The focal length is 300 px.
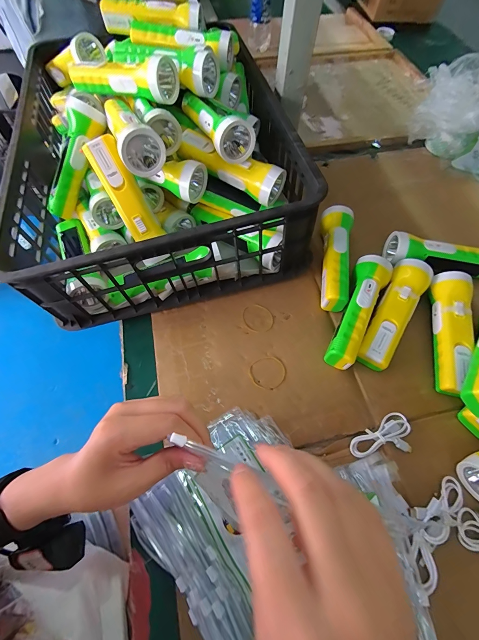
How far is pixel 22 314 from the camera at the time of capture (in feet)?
4.18

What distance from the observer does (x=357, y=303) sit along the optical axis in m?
0.39

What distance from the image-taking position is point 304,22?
388 mm

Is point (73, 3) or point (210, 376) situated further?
point (73, 3)

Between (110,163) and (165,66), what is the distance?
0.16 meters

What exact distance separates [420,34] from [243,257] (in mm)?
1116

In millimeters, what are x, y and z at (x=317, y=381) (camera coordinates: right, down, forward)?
(102, 81, 386)

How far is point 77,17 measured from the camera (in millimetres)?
758

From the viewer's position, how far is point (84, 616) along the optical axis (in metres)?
0.31

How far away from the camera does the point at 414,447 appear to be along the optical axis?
35.1 cm

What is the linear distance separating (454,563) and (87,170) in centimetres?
68.1

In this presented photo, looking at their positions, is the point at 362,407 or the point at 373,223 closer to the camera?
the point at 362,407

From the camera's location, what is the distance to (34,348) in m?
1.23

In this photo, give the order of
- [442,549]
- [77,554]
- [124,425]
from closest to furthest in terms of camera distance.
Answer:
[124,425]
[77,554]
[442,549]

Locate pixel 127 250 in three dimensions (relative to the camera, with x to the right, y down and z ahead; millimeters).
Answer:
(-123, -76, 323)

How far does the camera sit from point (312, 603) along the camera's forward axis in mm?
117

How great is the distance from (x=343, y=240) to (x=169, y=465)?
37.8cm

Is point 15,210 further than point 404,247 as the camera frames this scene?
No

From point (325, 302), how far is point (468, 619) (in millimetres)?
356

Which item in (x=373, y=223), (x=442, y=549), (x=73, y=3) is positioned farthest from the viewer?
(x=73, y=3)

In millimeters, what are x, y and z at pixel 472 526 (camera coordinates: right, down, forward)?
(242, 214, 307)

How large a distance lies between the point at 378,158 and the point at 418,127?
95 mm

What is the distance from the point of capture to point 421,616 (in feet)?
0.87
